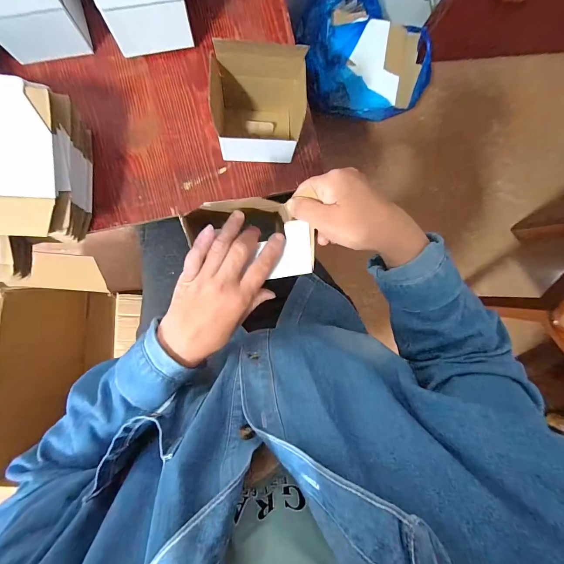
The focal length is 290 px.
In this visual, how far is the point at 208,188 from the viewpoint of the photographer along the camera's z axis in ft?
1.639

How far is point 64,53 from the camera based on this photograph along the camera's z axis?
474mm

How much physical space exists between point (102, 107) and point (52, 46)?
0.104 metres

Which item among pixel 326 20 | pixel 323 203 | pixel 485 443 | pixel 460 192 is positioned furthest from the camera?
pixel 460 192

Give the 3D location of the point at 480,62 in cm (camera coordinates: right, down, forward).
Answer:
(74.8, -82.5, 110.1)

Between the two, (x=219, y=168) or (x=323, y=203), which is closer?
(x=323, y=203)

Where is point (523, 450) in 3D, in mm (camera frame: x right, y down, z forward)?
(150, 105, 181)

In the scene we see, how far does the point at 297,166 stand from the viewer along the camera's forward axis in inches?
20.45

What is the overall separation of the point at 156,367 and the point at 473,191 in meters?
1.259

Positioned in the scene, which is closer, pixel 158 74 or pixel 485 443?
pixel 485 443

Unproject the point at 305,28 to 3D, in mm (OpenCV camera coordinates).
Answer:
(63, -687, 794)

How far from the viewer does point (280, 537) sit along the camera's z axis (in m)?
0.182

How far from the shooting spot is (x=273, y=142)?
452mm

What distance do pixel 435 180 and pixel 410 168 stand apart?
0.370ft

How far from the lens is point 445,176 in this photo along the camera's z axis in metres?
1.129

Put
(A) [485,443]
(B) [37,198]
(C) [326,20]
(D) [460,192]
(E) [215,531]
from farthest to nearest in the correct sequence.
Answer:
(D) [460,192] > (C) [326,20] > (B) [37,198] > (A) [485,443] > (E) [215,531]

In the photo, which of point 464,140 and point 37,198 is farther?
point 464,140

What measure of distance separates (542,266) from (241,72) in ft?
4.038

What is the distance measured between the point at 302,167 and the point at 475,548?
507 mm

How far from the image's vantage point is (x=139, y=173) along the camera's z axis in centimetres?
49.0

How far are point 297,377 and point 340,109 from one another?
0.846 m

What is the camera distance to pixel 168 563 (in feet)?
0.507

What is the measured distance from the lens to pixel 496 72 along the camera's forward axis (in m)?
1.088
